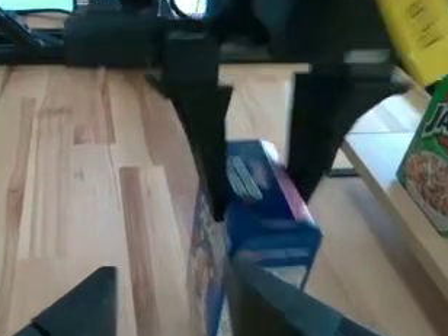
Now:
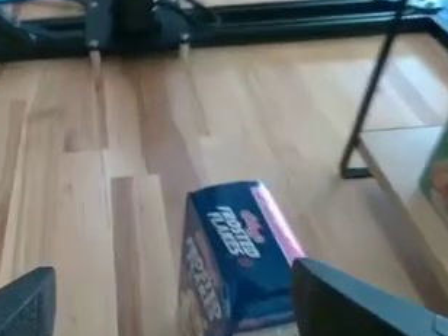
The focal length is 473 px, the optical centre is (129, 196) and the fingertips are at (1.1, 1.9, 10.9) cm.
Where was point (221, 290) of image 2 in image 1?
[223, 232]
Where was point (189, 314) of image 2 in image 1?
[196, 273]
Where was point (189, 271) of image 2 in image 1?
[201, 227]
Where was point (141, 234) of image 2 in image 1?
[149, 215]
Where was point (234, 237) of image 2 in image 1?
[241, 181]
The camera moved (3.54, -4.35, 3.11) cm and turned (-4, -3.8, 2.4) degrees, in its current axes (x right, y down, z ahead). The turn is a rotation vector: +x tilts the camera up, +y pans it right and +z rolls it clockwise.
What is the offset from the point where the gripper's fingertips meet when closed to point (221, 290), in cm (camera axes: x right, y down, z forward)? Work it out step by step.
Same point in image 1: (223, 232)
Lens distortion: small
With the camera's turn undone = (223, 232) rotated by (4, 3.8, -2.4) degrees = (257, 195)
Disparity in y = 195 − 290 = -95 px
Pixels from centre = 195 − 196 = -1 px
Depth = (focal length × move down − pixels from centre × move ahead) ÷ disparity = (473 × (-4.35) − (-1) × 3.11) ÷ (-95) = (-2057.55 − (-3.11)) ÷ (-95) = -2054.44 ÷ (-95) = 21.6 cm
Right of the camera = (x − centre x) × depth ÷ focal length = (221 − 129) × 21.6 ÷ 473 = 4.2 cm
Down from the camera = (y − centre y) × depth ÷ focal length = (290 − 196) × 21.6 ÷ 473 = 4.3 cm
Offset = (right, down, depth) − fingertips = (4.2, 4.3, 21.6) − (1.1, 1.9, 10.9) = (3.1, 2.4, 10.7) cm
Would closing now pinch that exact spot? no
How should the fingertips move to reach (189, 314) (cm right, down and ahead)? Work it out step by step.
Same point in image 1: (196, 273)
Lens distortion: small
With the camera's turn undone = (196, 273) rotated by (4, 3.8, -2.4) degrees = (230, 237)
Disparity in y = 237 − 314 = -77 px
Pixels from centre = 237 − 196 = 41 px
Depth = (focal length × move down − pixels from centre × move ahead) ÷ disparity = (473 × (-4.35) − 41 × 3.11) ÷ (-77) = (-2057.55 − 127.51) ÷ (-77) = -2185.06 ÷ (-77) = 28.4 cm
Right of the camera = (x − centre x) × depth ÷ focal length = (189 − 129) × 28.4 ÷ 473 = 3.6 cm
Down from the camera = (y − centre y) × depth ÷ focal length = (314 − 196) × 28.4 ÷ 473 = 7.1 cm
Offset = (right, down, depth) − fingertips = (3.6, 7.1, 28.4) − (1.1, 1.9, 10.9) = (2.5, 5.2, 17.5) cm
Would closing now pinch that exact spot? no
